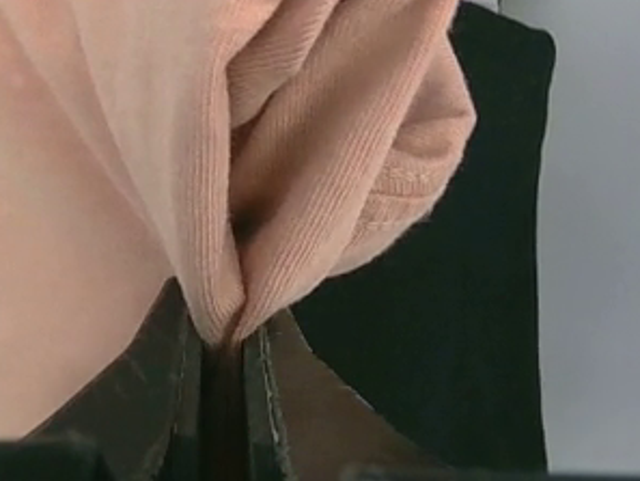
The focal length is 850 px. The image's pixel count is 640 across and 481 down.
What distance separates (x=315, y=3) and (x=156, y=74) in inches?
0.88

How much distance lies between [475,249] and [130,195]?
0.934 feet

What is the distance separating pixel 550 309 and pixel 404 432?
12.3 cm

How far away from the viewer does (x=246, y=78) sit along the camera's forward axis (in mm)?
110

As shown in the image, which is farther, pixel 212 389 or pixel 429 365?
pixel 429 365

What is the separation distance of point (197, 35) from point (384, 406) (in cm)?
28.5

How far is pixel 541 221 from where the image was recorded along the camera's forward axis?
0.46m

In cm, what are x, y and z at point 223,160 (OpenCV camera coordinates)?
(-1.2, -1.0, 10.6)

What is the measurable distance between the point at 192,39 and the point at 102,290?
0.06 meters

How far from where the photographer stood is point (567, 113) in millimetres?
449

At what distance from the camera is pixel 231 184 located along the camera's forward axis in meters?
0.12

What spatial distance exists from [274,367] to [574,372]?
36.6 cm

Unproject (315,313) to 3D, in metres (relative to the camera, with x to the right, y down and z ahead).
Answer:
(-0.003, 0.030, 0.353)

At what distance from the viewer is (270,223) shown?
11.5 centimetres

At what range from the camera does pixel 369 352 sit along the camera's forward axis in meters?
0.37

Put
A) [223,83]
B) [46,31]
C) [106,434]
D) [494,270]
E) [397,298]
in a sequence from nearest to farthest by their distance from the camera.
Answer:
1. [106,434]
2. [223,83]
3. [46,31]
4. [397,298]
5. [494,270]

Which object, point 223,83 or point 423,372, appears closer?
point 223,83

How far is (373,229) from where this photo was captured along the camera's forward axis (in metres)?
0.13

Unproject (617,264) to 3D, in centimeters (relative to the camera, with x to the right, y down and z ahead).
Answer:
(14.0, 1.1, 42.1)

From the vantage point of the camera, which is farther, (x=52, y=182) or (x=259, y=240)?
(x=52, y=182)

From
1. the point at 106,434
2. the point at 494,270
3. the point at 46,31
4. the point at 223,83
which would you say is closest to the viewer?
the point at 106,434

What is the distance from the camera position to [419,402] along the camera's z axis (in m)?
0.38

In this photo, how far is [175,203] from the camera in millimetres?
107
